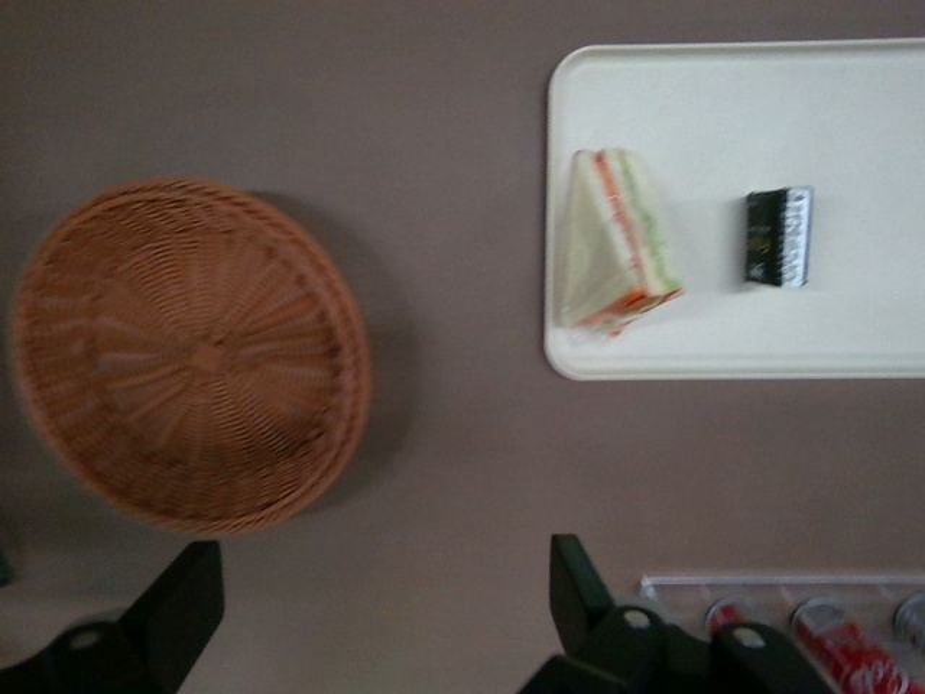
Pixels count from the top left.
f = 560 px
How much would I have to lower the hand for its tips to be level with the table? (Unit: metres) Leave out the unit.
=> 0.335
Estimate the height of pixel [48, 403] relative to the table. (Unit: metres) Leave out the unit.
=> 0.045
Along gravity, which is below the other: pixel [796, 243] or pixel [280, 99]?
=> pixel [280, 99]
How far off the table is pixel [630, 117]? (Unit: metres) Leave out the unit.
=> 0.000
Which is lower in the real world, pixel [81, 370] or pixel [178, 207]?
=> pixel [81, 370]
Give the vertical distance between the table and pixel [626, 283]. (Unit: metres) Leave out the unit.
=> 0.053
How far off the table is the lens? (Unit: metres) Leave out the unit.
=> 0.483
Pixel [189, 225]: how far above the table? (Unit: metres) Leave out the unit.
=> 0.019
